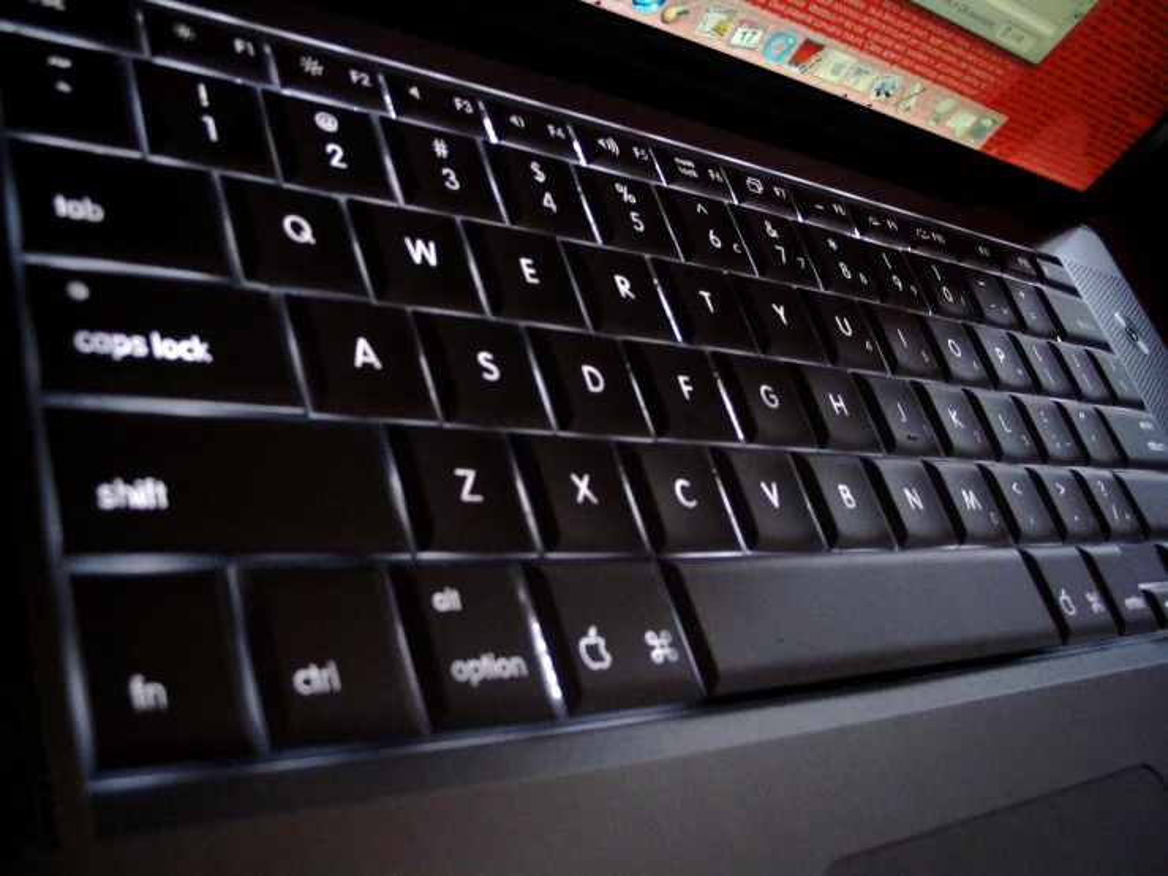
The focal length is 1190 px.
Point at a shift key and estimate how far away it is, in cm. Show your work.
Pixel: (220, 486)
Edges: (56, 476), (388, 495)
Apparent size = sqrt((388 - 56)^2 + (495 - 476)^2) = 333 px
Real size ≈ 3.4 cm
Distance = focal length * real size / apparent size = 1190 * 3.4 / 333 = 12.2 cm
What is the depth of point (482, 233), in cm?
16.2
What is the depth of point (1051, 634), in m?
0.181
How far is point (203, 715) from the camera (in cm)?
11.1
